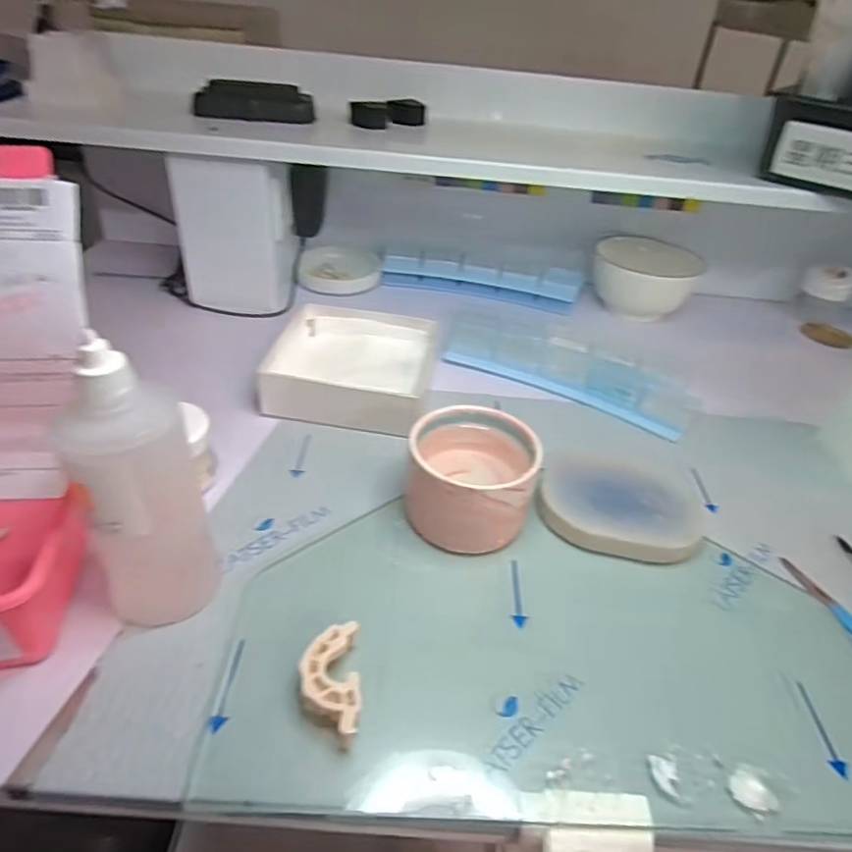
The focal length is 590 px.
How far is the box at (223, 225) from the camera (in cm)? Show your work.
Edge pixels: (228, 159), (228, 313)
True span ≈ 15.5 cm
Span in pixels = 313 − 159 = 154 px
Depth = focal length × true span / span in pixels = 590 × 15.5 / 154 = 59.4 cm
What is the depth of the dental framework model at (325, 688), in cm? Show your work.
Edge pixels: (340, 624), (344, 750)
True span ≈ 6.1 cm
Span in pixels = √((344 − 340)² + (750 − 624)²) = 126 px
Depth = focal length × true span / span in pixels = 590 × 6.1 / 126 = 28.6 cm
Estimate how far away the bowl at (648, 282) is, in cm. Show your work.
Edge pixels: (591, 270), (705, 270)
True span ≈ 12.9 cm
Span in pixels = 705 − 591 = 114 px
Depth = focal length × true span / span in pixels = 590 × 12.9 / 114 = 66.8 cm
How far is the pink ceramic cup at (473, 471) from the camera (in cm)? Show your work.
Edge pixels: (473, 405), (473, 555)
True span ≈ 9.6 cm
Span in pixels = 555 − 405 = 150 px
Depth = focal length × true span / span in pixels = 590 × 9.6 / 150 = 37.8 cm
